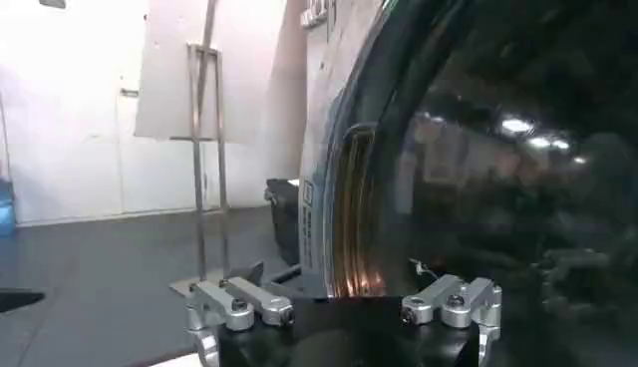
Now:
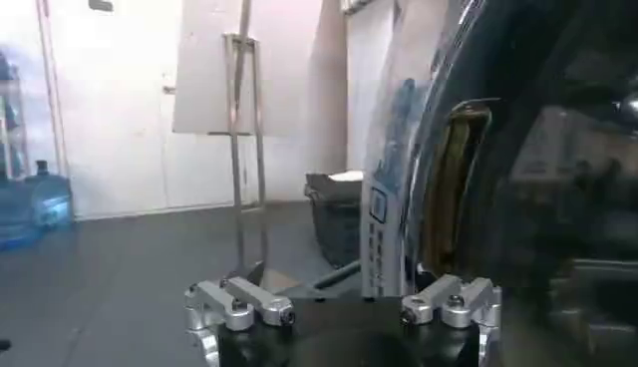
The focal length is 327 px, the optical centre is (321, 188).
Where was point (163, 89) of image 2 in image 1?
[121, 91]
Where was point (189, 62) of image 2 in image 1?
[153, 69]
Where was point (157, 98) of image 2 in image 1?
[113, 100]
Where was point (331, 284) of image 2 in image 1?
[288, 280]
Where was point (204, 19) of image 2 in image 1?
[169, 29]
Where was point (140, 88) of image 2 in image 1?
[95, 89]
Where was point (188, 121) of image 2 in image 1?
[150, 125]
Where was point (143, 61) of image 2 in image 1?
[99, 62]
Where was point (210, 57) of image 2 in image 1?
[174, 65]
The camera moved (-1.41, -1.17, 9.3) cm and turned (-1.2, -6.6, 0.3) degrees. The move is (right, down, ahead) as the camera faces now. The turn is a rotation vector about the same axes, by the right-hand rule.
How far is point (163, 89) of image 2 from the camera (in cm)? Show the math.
In image 1: (121, 91)
Lens distortion: small
With the camera's turn undone = (121, 91) rotated by (1.2, 6.6, -0.3) degrees = (168, 90)
Disparity in x = 168 - 163 = 5 px, too small to triangulate
Depth by eye ~ 275.8 cm
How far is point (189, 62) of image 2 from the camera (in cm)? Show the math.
In image 1: (153, 69)
Lens distortion: small
With the camera's turn undone = (153, 69) rotated by (1.2, 6.6, -0.3) degrees = (196, 68)
Disparity in x = 196 - 189 = 7 px, too small to triangulate
Depth by eye ~ 115.8 cm
